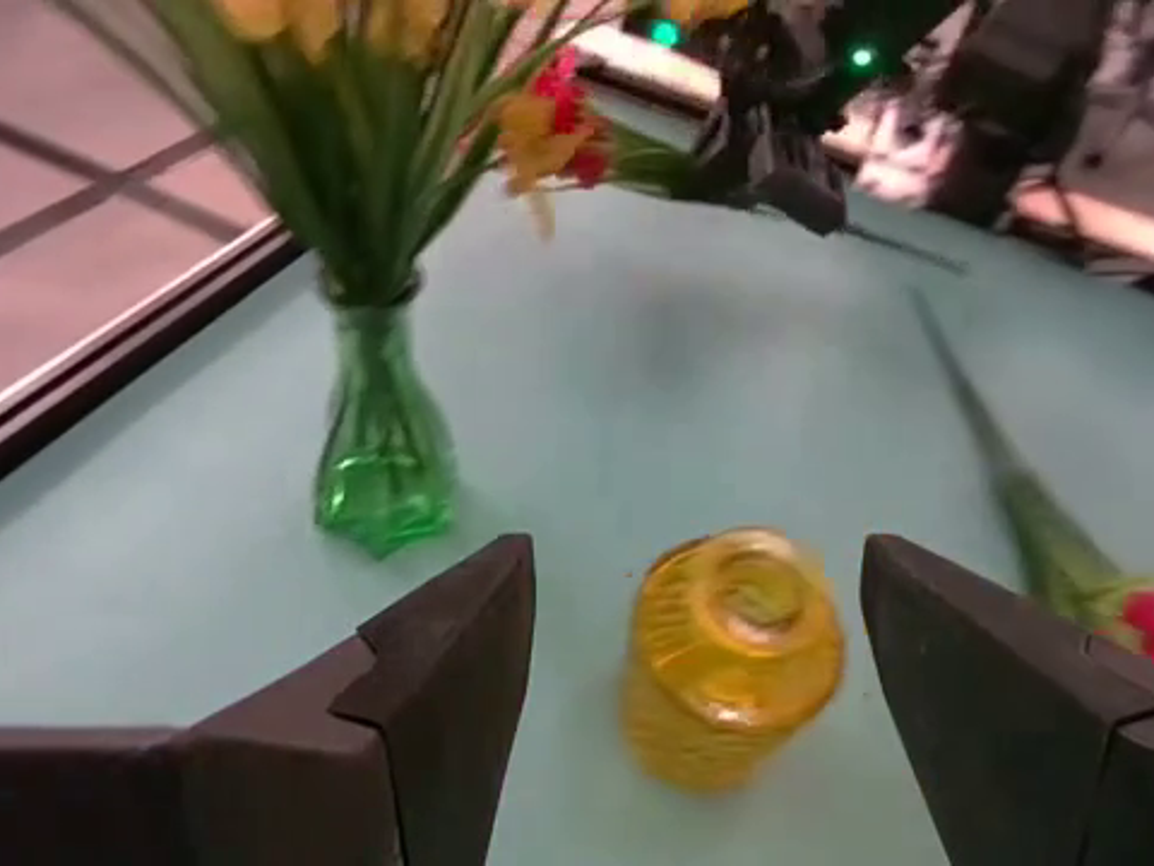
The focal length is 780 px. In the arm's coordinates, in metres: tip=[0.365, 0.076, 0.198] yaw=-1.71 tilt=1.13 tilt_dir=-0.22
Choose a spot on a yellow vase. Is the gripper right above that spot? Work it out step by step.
Yellow vase: pixel (736, 657)
Where the gripper would land: below the image
Error right in the image: about 0.036 m
Error up in the image: about 0.053 m
Image right, in the arm's axes = (cos(yaw), sin(yaw)) = (cos(-1.71), sin(-1.71)) = (-0.139, -0.990)
Image up, in the arm's axes = (-sin(yaw), cos(yaw)) = (0.990, -0.139)
Move = error right * image right + error up * image up = 0.036 * (-0.139, -0.990) + 0.053 * (0.990, -0.139) = (0.047, -0.043) m
New position = tip + move = (0.365, 0.076) + (0.047, -0.043) = (0.412, 0.033) m
Length of the move = sqrt(0.047^2 + (-0.043)^2) = 0.064 m
Lined up (within 0.02 m)? 0.064 >= 0.02, so no
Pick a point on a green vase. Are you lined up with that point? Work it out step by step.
Green vase: pixel (388, 455)
Where the gripper would land: below the image
Error right in the image: about -0.089 m
Error up in the image: about 0.154 m
Image right, in the arm's axes = (cos(yaw), sin(yaw)) = (cos(-1.71), sin(-1.71)) = (-0.139, -0.990)
Image up, in the arm's axes = (-sin(yaw), cos(yaw)) = (0.990, -0.139)
Move = error right * image right + error up * image up = -0.089 * (-0.139, -0.990) + 0.154 * (0.990, -0.139) = (0.165, 0.067) m
New position = tip + move = (0.365, 0.076) + (0.165, 0.067) = (0.530, 0.143) m
Length of the move = sqrt(0.165^2 + 0.067^2) = 0.178 m
Lined up (within 0.02 m)? 0.178 >= 0.02, so no
